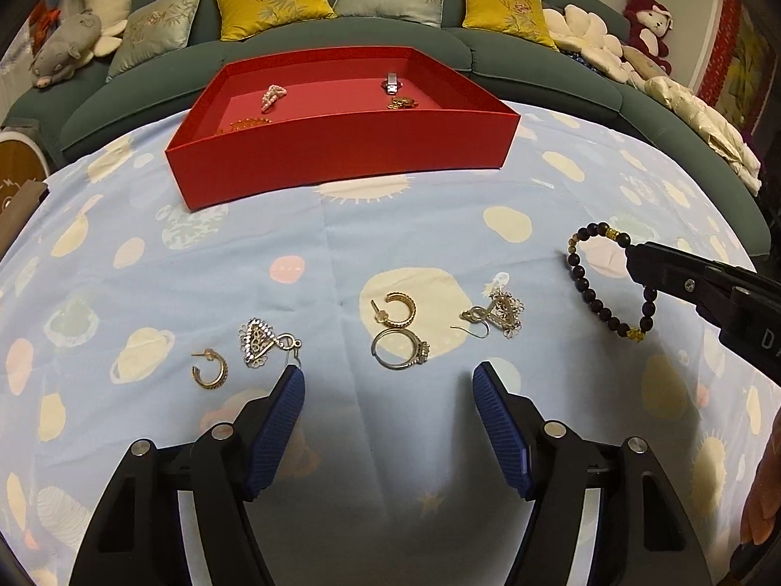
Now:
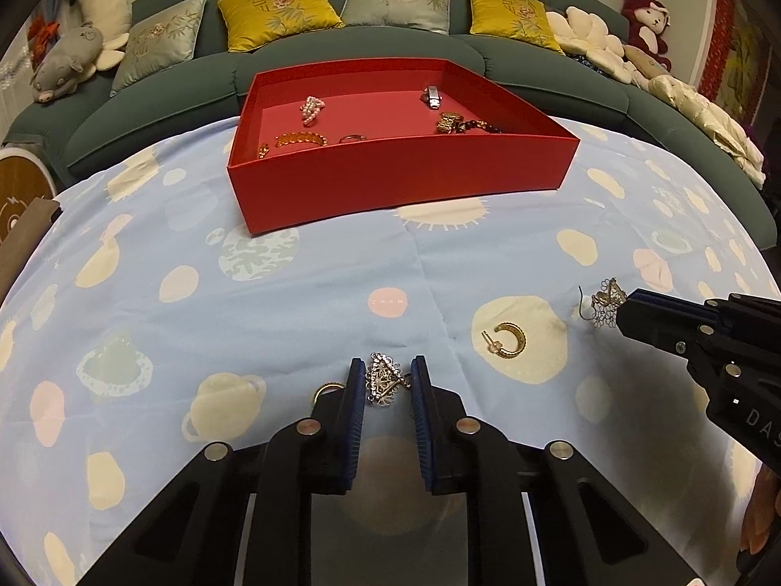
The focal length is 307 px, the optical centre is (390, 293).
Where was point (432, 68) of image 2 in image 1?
[397, 56]
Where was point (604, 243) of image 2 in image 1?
[543, 222]
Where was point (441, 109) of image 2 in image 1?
[396, 95]
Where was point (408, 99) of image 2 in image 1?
[368, 86]
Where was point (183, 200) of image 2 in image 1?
[145, 182]
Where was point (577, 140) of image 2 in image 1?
[517, 116]
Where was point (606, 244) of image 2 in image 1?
[546, 224]
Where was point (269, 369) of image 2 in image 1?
[179, 324]
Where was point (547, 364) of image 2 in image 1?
[439, 338]
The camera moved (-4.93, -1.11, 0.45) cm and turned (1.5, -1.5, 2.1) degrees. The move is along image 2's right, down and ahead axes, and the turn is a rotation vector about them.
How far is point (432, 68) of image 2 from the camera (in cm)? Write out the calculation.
In image 1: (397, 56)
Lens distortion: too large to triangulate
Depth: about 31.3 cm
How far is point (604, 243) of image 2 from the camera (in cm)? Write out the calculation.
In image 1: (543, 222)
Lens distortion: too large to triangulate
Depth: about 18.6 cm
